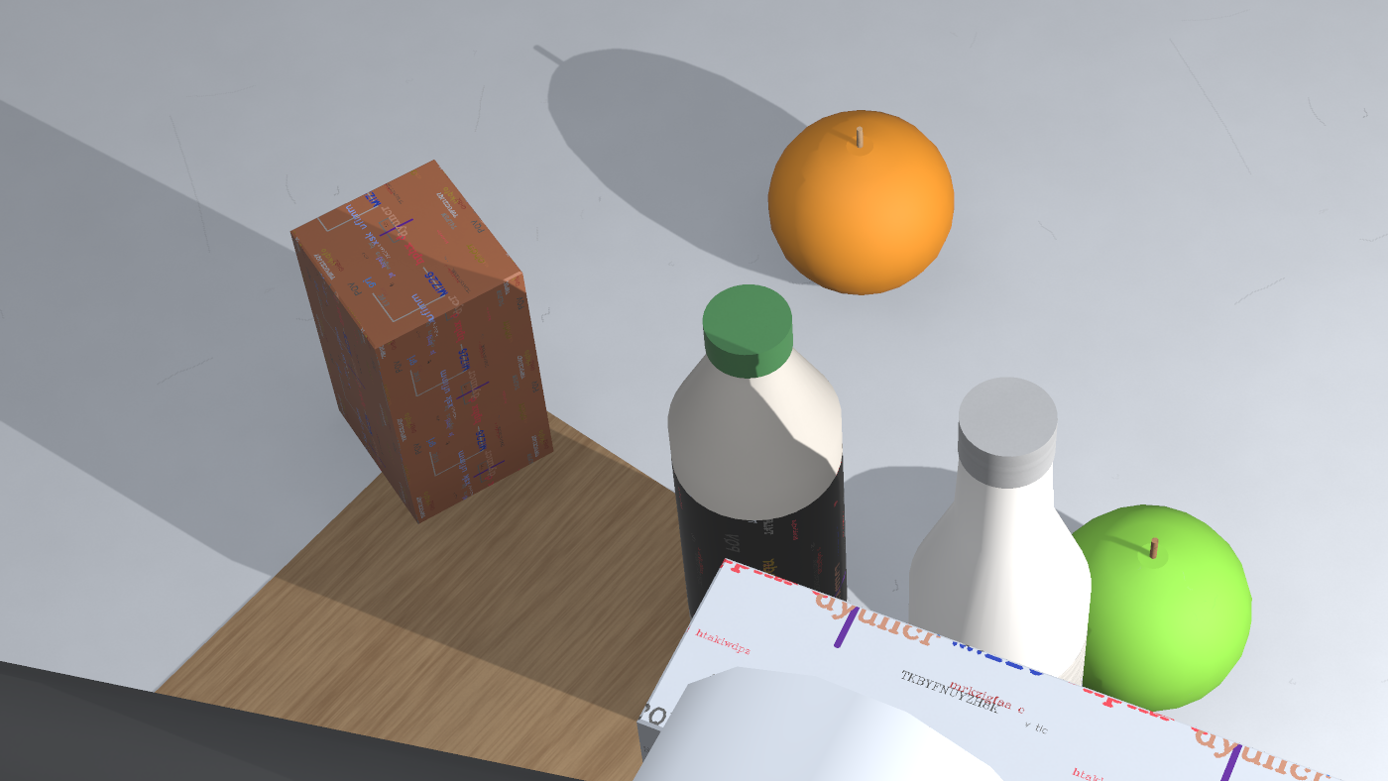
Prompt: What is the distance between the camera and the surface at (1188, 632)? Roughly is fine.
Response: 100 cm

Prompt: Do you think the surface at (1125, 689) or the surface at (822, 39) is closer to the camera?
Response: the surface at (1125, 689)

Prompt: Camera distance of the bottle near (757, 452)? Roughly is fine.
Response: 96 cm

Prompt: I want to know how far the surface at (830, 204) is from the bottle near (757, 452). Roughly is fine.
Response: 20 cm

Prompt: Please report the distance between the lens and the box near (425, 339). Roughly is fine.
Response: 104 cm

